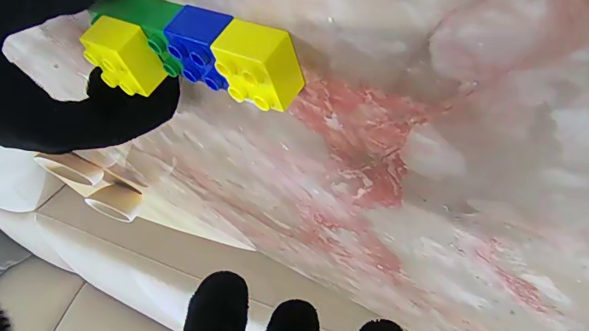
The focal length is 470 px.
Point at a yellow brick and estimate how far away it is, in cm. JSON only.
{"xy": [119, 51], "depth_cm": 23.6}
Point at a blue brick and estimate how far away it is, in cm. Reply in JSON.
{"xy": [198, 23], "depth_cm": 21.7}
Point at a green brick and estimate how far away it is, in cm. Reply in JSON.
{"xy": [122, 4], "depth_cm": 24.6}
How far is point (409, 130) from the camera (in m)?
0.210
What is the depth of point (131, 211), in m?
0.769
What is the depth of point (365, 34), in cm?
17.5
